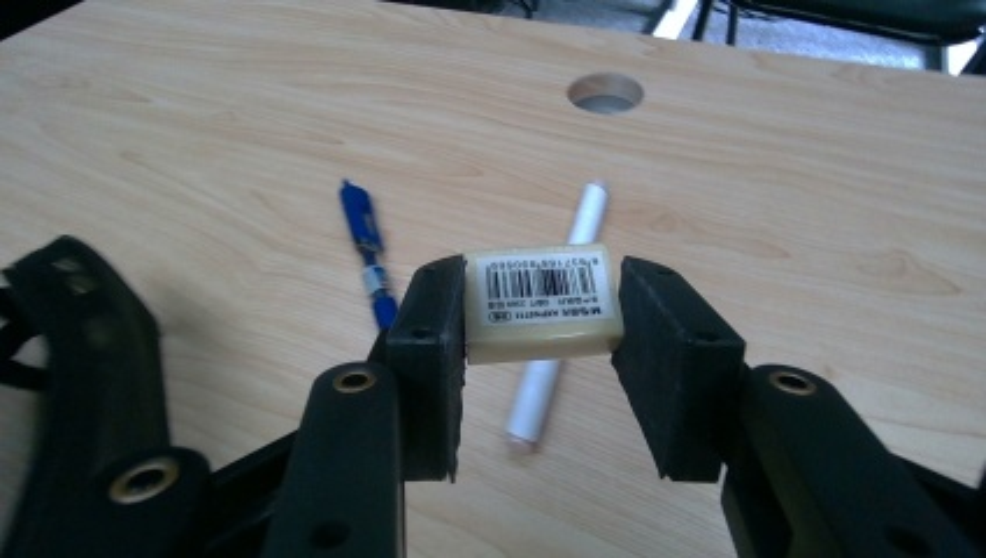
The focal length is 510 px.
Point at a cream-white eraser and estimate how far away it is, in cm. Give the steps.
Location: (542, 305)
Edge pixels: (538, 250), (545, 356)
Size in the image = sqrt((545 - 538)^2 + (356 - 250)^2) = 106 px
Actual size ≈ 1.9 cm
Distance = focal length * actual size / size in the image = 510 * 1.9 / 106 = 9.1 cm
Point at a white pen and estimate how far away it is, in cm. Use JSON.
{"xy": [531, 401], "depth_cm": 18.9}
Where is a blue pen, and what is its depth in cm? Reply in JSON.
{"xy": [354, 196], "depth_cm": 27.4}
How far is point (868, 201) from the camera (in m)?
0.253
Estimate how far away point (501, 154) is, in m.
0.301
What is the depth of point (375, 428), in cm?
6.0
